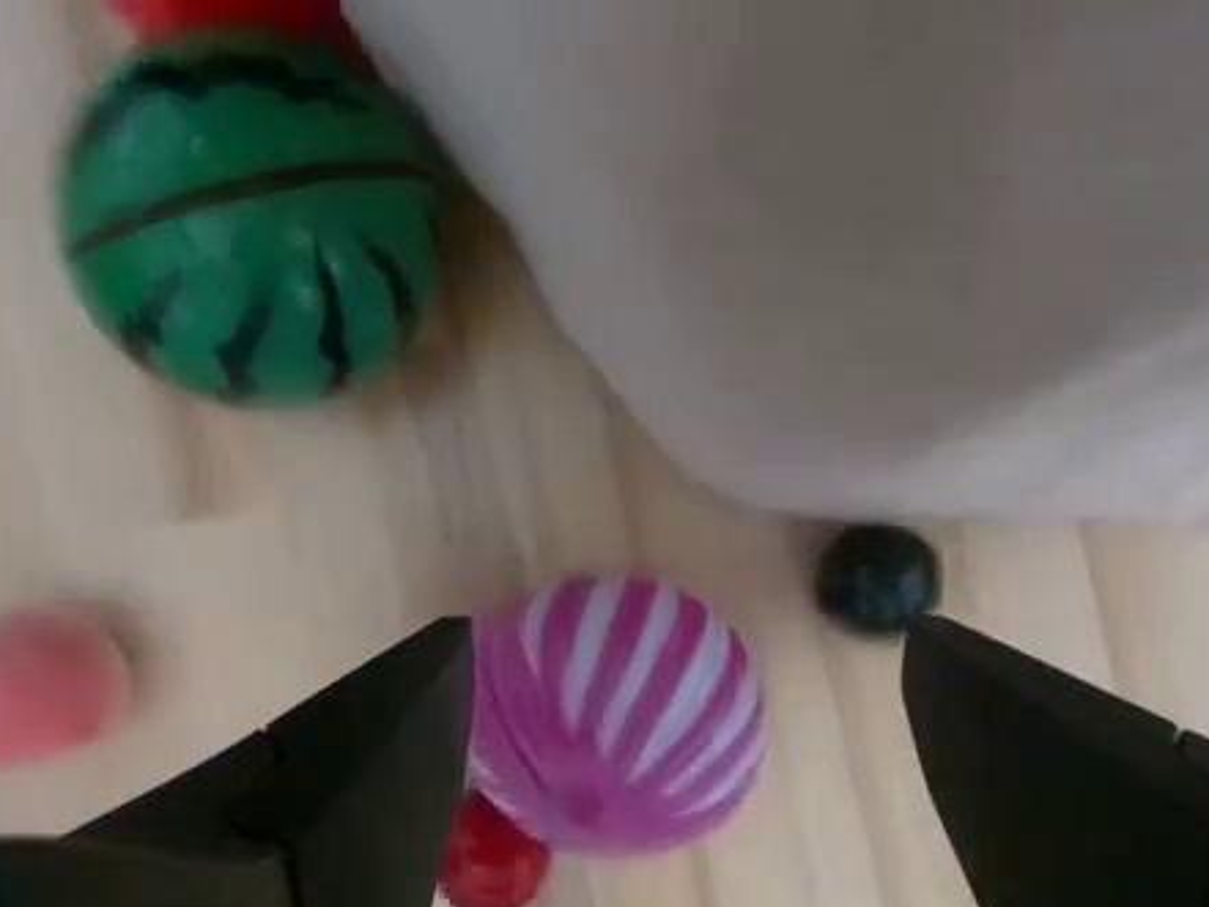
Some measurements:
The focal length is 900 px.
Question: What's the actual width across the tiny dark ball @ column 878, row 579? In cm, please.
Answer: The tiny dark ball @ column 878, row 579: about 2.4 cm.

Question: quick check: the tiny dark ball @ column 878, row 579 or the magenta-and-white striped ball @ column 618, row 716 closer to cam?
Answer: It looks like the magenta-and-white striped ball is nearer.

